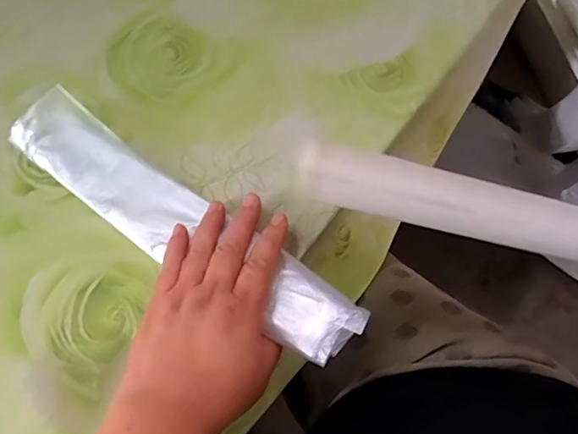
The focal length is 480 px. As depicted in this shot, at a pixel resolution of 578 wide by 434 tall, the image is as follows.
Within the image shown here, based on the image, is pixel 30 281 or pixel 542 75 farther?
pixel 542 75

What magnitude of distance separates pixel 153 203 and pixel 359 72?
0.22 meters

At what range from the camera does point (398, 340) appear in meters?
0.45

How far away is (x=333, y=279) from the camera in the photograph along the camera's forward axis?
473 mm

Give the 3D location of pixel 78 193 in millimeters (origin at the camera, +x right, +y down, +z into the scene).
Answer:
(-170, -19, 385)

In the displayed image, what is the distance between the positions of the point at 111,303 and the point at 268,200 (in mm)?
148

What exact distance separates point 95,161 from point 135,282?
10.8 cm

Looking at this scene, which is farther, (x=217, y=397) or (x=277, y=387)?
(x=277, y=387)

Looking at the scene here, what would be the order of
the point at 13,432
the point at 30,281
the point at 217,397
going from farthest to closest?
1. the point at 30,281
2. the point at 13,432
3. the point at 217,397

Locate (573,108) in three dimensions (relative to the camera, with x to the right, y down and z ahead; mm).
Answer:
(437, -166, 732)

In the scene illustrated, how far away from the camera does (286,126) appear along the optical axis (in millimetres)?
419

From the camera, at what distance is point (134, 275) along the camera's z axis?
37.3 cm

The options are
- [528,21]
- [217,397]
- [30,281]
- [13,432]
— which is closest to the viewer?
[217,397]

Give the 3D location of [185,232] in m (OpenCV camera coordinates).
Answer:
(-0.081, 0.012, 0.373)

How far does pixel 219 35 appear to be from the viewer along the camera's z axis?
18.01 inches

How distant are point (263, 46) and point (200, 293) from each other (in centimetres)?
24.9

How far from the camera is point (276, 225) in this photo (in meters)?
0.36

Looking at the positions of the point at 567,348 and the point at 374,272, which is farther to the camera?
the point at 567,348

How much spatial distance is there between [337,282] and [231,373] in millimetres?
190

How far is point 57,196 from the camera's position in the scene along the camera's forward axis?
395 mm

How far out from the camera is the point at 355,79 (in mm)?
446

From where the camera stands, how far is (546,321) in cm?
100.5

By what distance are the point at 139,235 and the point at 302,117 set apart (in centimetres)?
17.2
